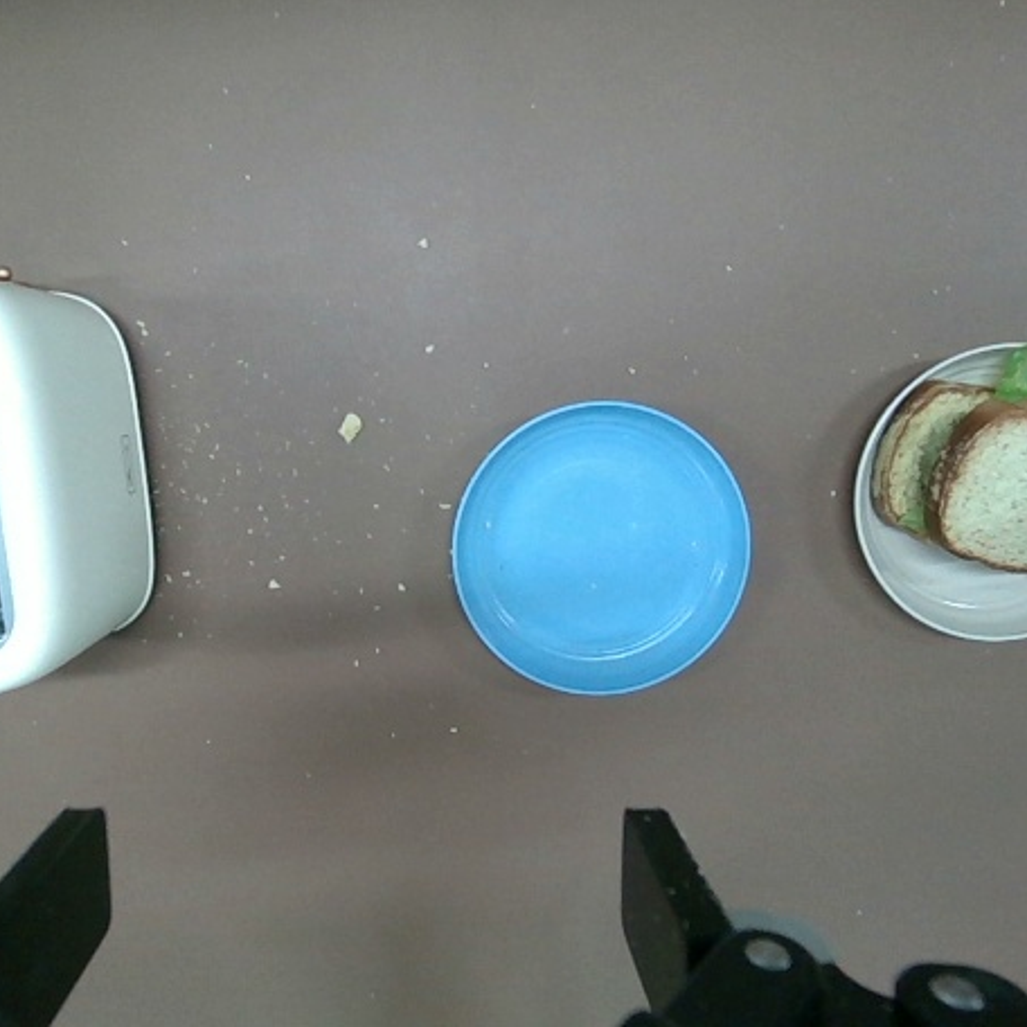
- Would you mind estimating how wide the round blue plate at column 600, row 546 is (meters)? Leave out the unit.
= 0.202
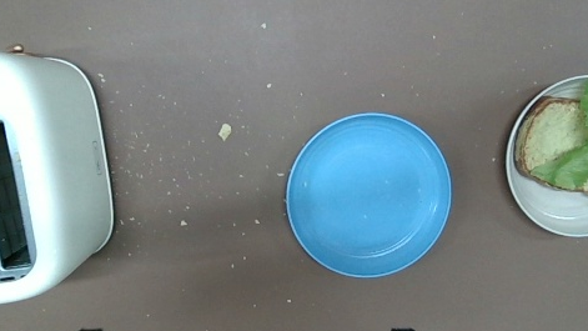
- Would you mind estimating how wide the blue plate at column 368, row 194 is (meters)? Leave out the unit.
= 0.201
